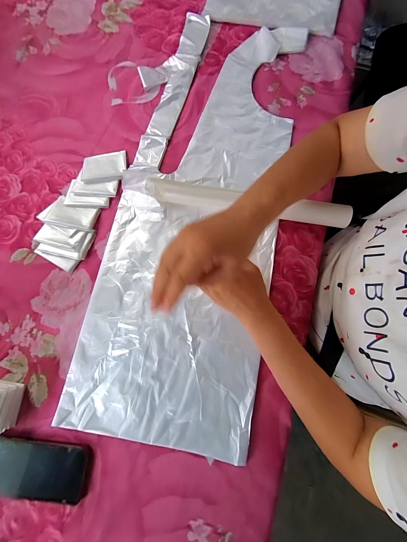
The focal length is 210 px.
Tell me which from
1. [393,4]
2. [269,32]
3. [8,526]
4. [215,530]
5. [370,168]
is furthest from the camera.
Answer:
[393,4]

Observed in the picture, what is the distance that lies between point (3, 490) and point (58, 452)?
9.0cm

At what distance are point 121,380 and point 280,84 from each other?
659 mm

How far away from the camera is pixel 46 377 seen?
15.32 inches

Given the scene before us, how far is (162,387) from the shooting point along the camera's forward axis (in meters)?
0.361

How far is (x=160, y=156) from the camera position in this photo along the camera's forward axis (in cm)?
43.4

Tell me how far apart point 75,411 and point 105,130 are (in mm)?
530

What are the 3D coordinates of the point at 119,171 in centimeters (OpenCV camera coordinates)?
(-15.9, -19.7, 42.9)

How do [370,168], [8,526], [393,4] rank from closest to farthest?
[370,168], [8,526], [393,4]

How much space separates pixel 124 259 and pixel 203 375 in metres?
0.245

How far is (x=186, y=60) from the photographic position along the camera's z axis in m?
0.457

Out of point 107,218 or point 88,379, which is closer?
point 88,379

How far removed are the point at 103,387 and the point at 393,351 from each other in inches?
15.87

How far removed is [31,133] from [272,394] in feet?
2.306

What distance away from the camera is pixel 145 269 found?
397mm

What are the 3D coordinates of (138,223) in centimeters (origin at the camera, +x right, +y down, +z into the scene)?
(-11.6, -9.1, 40.9)

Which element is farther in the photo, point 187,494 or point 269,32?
point 269,32

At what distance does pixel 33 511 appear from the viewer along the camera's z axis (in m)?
0.362

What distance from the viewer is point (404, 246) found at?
0.203m

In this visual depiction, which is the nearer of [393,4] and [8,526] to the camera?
[8,526]

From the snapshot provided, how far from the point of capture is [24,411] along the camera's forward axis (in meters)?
0.384

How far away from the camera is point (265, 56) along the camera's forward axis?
44.2 cm

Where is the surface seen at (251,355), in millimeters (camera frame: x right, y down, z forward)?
(84, 137, 350)
